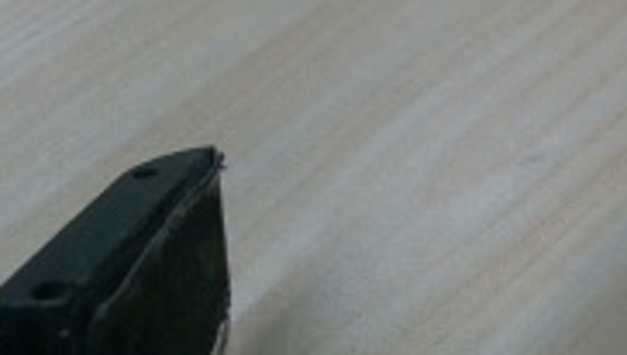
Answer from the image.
- measured depth of the spot at pixel <260, 332>: 11.9 cm
- estimated depth of the spot at pixel <322, 87>: 13.7 cm
- more distant: the spot at pixel <5, 77> or the spot at pixel <463, 301>: the spot at pixel <5, 77>
